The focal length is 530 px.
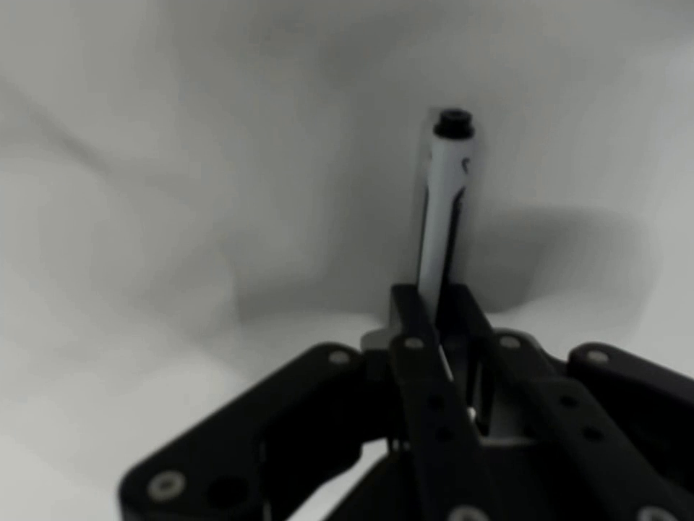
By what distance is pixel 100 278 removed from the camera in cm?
16.6

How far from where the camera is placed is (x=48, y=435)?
0.686 ft

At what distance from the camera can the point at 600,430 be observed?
0.300 ft

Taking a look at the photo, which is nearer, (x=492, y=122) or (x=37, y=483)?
(x=492, y=122)

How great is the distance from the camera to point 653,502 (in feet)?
0.240

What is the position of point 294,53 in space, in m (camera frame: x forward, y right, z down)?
(0.130, -0.013, -0.051)

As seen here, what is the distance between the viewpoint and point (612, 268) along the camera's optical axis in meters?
0.167

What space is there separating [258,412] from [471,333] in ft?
0.204

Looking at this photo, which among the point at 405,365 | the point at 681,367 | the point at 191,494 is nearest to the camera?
the point at 191,494

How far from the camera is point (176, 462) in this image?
0.088m

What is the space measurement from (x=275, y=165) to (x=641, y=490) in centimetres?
11.0

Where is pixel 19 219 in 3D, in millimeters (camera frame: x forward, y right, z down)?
(154, -97, -12)

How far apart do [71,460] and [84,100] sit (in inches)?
6.18

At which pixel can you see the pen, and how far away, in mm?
(442, 206), 147 mm

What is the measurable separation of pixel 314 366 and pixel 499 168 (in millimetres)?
76

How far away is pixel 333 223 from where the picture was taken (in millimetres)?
156

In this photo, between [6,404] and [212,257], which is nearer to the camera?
[212,257]

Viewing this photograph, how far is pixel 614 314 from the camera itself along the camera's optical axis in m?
0.177
